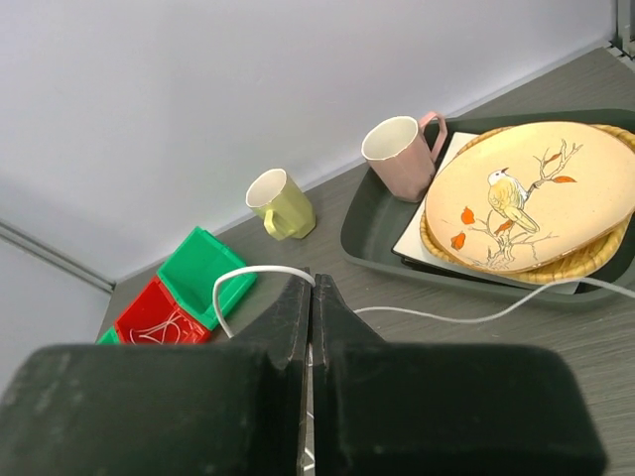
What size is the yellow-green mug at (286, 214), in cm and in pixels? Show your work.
Real size ≈ 12.6 cm
Edge pixels: (257, 178), (304, 236)
Size in pixels = √((304 - 257)² + (236 - 178)²) = 75 px
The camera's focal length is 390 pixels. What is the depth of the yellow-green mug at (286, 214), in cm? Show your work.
Distance from the camera = focal length × real size / size in pixels = 390 × 12.6 / 75 = 65.5 cm
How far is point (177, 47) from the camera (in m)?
0.585
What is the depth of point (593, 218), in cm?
34.3
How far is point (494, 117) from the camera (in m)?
0.519
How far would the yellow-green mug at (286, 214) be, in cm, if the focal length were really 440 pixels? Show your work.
Distance from the camera = focal length × real size / size in pixels = 440 × 12.6 / 75 = 73.9 cm
